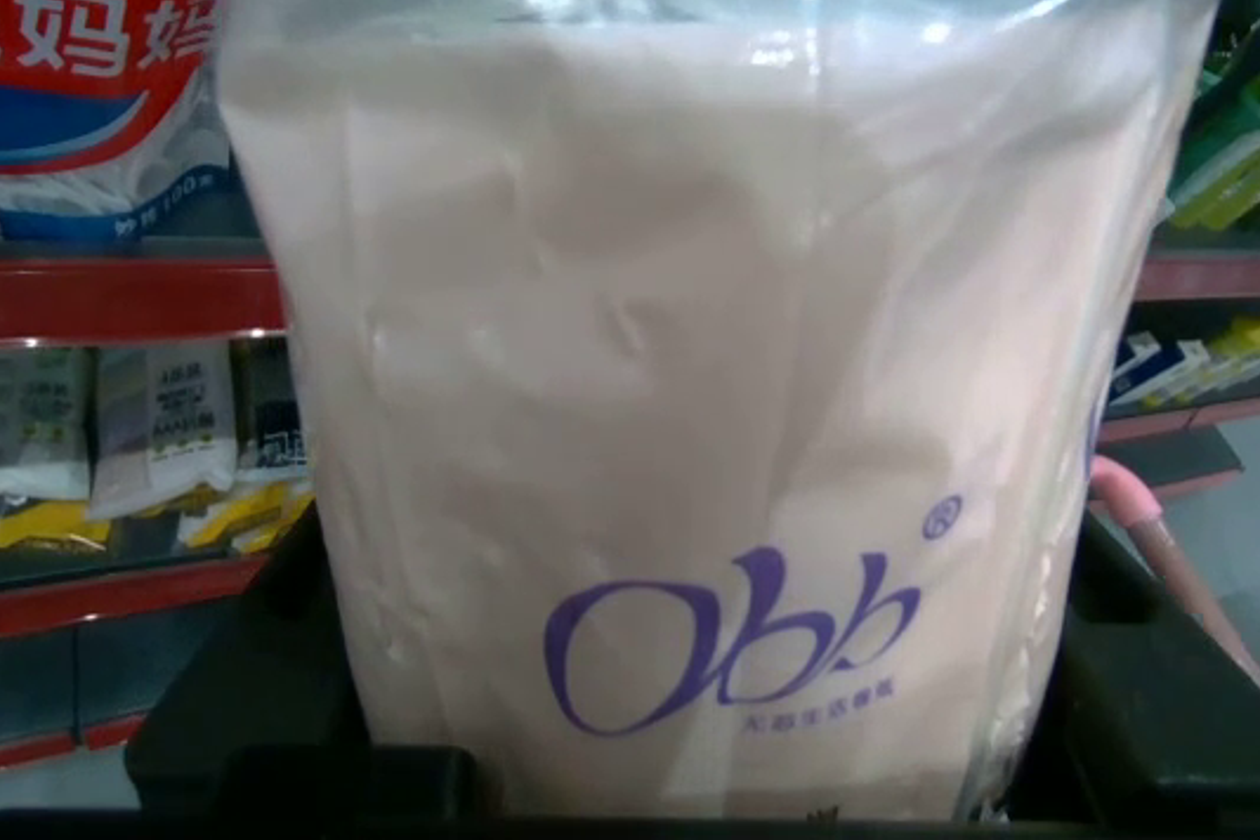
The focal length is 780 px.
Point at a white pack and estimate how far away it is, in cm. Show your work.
Location: (163, 383)
Endpoints: (100, 430), (232, 430)
Size in the image = 232 − 100 = 132 px
Physical size ≈ 11.5 cm
Depth = focal length × physical size ÷ size in the image = 780 × 11.5 ÷ 132 = 68.0 cm
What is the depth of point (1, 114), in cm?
27.4
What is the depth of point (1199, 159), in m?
0.640
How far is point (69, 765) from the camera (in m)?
0.942
